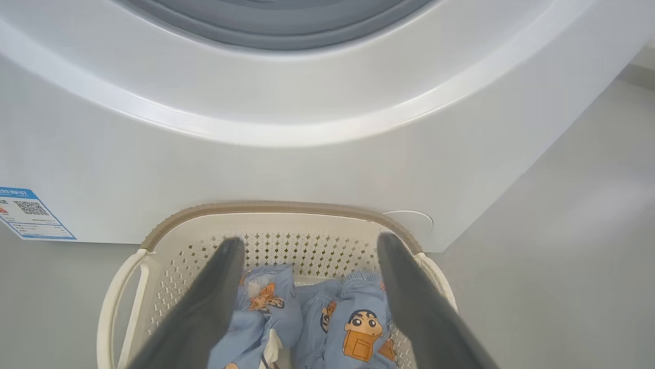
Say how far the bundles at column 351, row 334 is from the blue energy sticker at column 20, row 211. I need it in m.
around 0.387 m
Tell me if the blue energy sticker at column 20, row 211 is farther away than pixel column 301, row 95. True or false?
true
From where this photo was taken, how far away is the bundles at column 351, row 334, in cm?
around 29.8 cm
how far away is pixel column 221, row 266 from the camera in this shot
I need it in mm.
around 88 mm
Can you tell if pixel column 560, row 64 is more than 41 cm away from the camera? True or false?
false
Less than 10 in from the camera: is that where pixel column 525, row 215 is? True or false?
false
